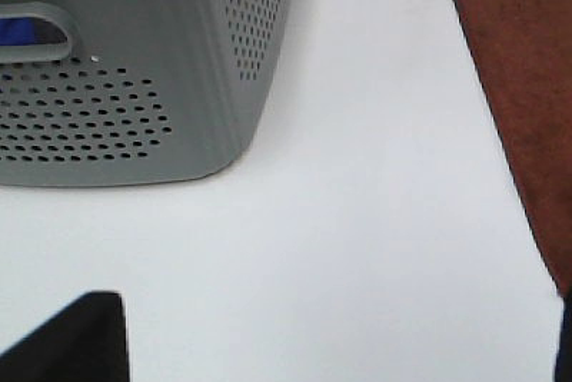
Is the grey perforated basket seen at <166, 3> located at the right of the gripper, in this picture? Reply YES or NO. NO.
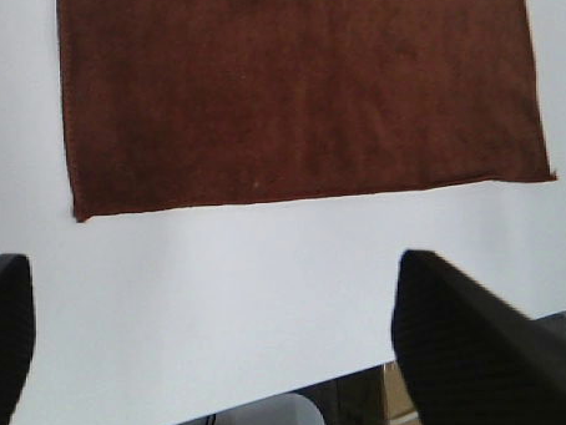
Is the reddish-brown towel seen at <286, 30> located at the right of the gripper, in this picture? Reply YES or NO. YES.
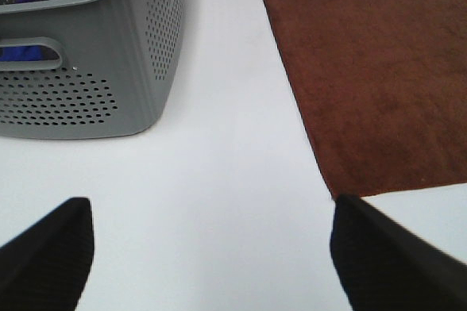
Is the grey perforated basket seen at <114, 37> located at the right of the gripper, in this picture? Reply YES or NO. NO.
